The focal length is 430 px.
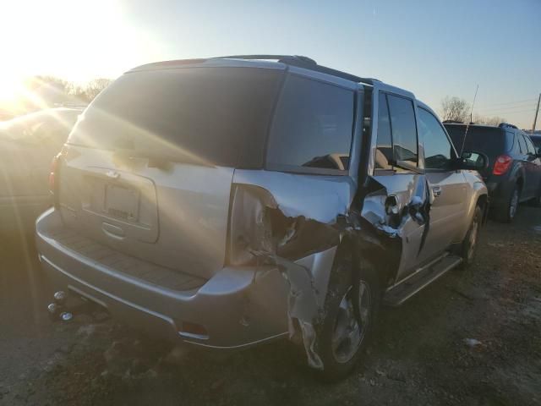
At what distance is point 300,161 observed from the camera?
2.36 m

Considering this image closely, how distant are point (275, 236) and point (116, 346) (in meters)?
1.59

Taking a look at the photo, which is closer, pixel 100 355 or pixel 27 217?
pixel 100 355

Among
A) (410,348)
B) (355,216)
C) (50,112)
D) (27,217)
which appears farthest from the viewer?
(50,112)

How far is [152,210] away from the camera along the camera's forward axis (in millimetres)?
2285

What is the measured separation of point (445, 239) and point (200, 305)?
3051 mm

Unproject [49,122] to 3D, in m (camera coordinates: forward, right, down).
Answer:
(5.11, -2.63, -0.96)

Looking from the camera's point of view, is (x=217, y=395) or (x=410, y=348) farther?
(x=410, y=348)

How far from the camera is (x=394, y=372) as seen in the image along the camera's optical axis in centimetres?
289

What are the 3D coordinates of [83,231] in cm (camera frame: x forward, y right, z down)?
(274, -120, 18)

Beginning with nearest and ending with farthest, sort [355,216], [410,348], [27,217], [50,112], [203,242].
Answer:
[203,242] < [355,216] < [410,348] < [27,217] < [50,112]

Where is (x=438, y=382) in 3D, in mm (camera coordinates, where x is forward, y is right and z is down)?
(2811, 1097, 1174)

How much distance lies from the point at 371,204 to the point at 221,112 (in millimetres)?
1111

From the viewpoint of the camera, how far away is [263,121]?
2205 millimetres

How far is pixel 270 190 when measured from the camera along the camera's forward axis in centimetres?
209

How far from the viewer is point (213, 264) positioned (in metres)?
2.13

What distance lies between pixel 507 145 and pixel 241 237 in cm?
695

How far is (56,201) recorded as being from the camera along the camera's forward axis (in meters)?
2.92

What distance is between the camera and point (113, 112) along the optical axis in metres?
2.75

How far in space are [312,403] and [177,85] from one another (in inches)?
79.8

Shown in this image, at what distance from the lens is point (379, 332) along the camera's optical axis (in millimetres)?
3439

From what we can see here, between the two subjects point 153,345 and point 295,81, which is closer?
point 295,81

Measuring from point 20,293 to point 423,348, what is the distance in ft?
10.9
